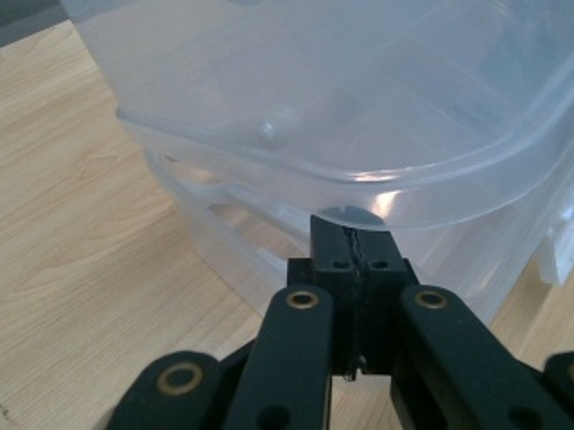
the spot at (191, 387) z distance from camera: 5.6 cm
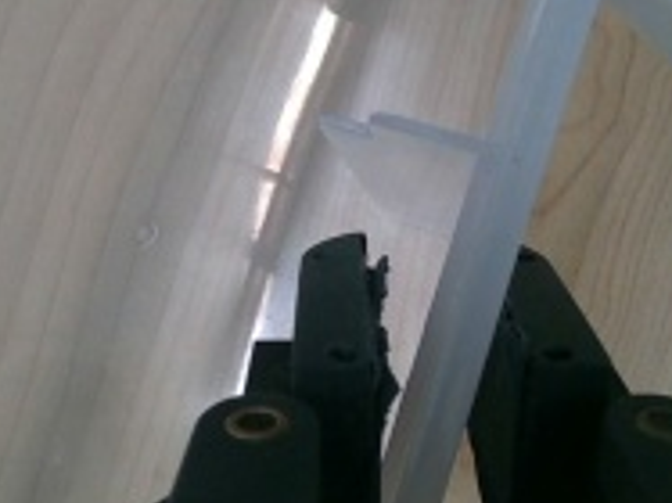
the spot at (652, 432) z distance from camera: 7.0 cm
